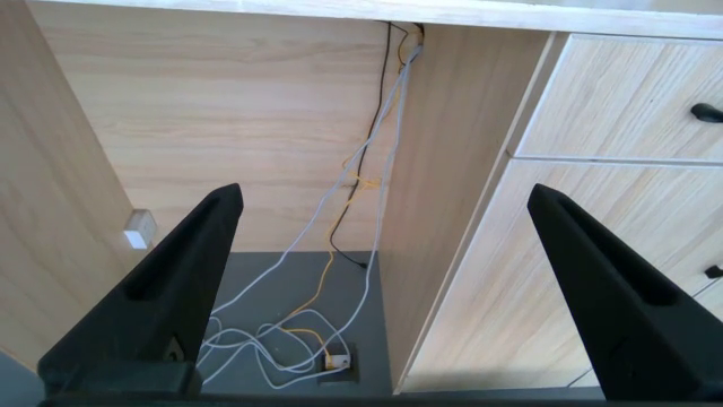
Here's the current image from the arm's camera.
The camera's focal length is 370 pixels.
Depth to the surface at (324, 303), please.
Approx. 1154mm.
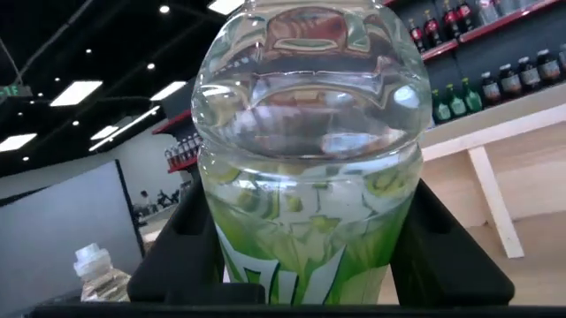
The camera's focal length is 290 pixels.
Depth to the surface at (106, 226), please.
Approx. 742mm.
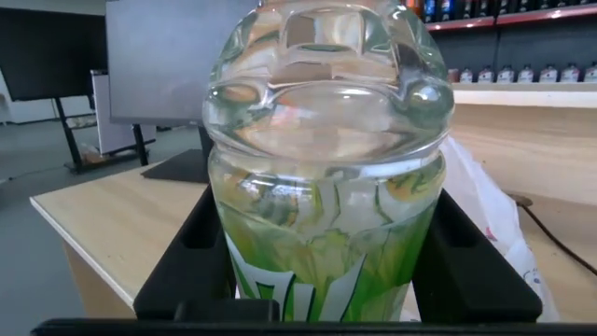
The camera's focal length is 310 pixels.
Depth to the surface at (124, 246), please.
Approx. 427mm.
